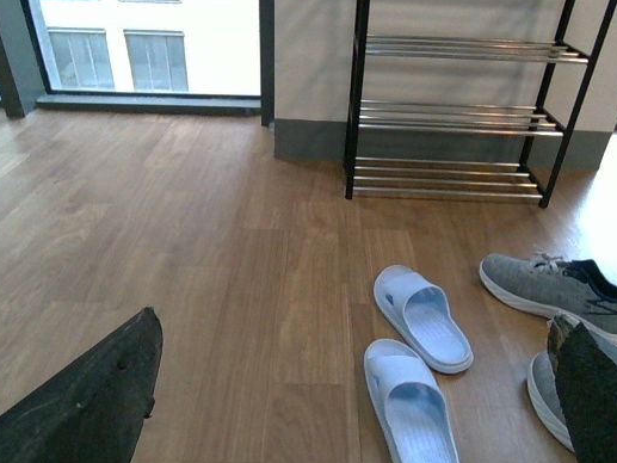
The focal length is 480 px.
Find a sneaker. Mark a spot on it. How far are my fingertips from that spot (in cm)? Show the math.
Where the fingertips would meet: at (349, 324), depth ≈ 10.2 cm
Sneaker: at (548, 286), depth ≈ 80.6 cm
Ahead = object depth − fingertip depth = 80.6 − 10.2 = 70.4 cm
Right of the fingertips ≈ 40.1 cm
Down from the fingertips ≈ 8.5 cm
Total distance = √(ahead² + right² + down²) = √(70.4² + 40.1² + 8.5²) = 81.5 cm
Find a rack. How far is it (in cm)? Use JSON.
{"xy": [370, 176], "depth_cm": 125.7}
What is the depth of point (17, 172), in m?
1.26
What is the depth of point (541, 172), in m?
1.30
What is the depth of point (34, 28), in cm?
162.5
